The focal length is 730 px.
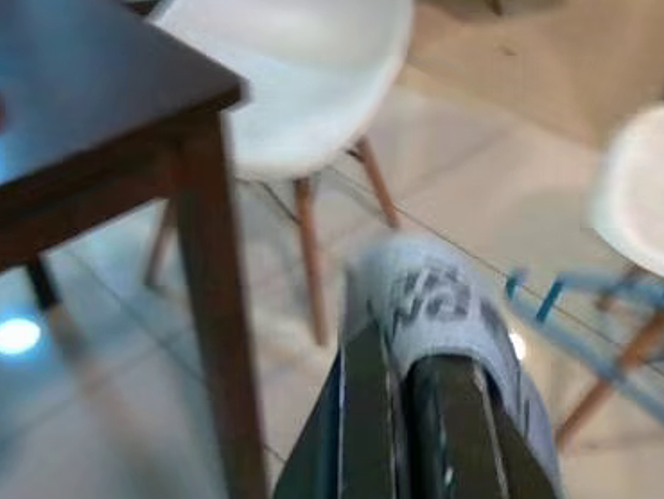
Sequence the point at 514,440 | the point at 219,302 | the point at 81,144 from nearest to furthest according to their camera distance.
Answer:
the point at 514,440 < the point at 81,144 < the point at 219,302

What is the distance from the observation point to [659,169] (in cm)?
97.2

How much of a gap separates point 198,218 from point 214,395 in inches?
9.98

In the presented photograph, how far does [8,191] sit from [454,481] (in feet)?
1.354

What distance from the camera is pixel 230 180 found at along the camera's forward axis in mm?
563

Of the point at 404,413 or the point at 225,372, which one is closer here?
the point at 404,413

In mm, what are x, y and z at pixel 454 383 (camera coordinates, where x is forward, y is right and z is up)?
(83, 14, -15)

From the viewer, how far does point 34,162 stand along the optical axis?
43.7 cm

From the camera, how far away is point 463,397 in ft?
0.266

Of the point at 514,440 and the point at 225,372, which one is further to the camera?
the point at 225,372

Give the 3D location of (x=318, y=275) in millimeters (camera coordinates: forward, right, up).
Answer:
(1180, -19, -42)

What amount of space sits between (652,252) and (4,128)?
0.693m

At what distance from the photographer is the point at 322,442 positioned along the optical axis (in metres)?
0.080

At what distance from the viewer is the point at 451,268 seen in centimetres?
11.2

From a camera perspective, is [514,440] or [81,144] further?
[81,144]

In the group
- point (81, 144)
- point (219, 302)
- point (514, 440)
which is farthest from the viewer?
point (219, 302)

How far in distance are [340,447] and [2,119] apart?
45.8 centimetres

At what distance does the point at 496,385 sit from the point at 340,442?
0.84 inches

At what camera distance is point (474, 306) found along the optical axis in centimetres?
10.2

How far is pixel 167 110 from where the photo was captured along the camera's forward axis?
1.584 ft

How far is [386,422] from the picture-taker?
0.079 m

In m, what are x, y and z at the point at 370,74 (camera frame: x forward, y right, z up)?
(1.072, 0.058, 0.256)
